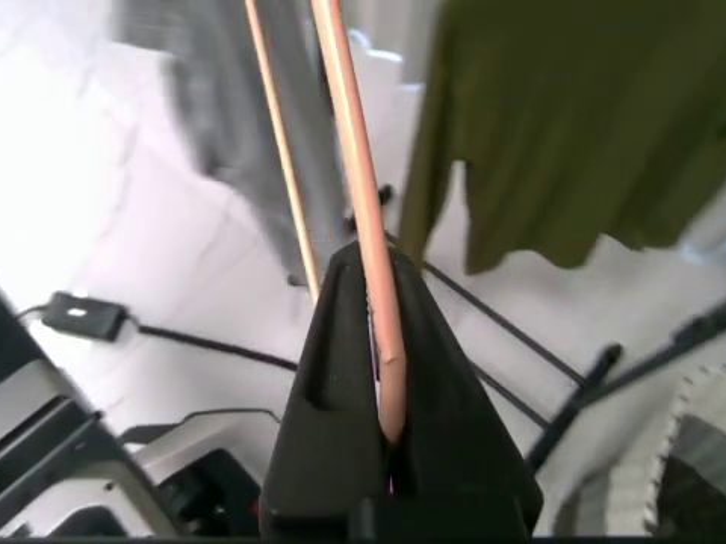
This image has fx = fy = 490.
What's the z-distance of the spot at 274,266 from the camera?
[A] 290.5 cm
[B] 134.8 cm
B

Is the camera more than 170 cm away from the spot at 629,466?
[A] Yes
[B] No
B

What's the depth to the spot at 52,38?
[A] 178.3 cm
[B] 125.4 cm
A

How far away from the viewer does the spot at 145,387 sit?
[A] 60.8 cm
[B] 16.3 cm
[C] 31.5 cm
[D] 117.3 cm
D

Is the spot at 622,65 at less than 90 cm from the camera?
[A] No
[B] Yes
B

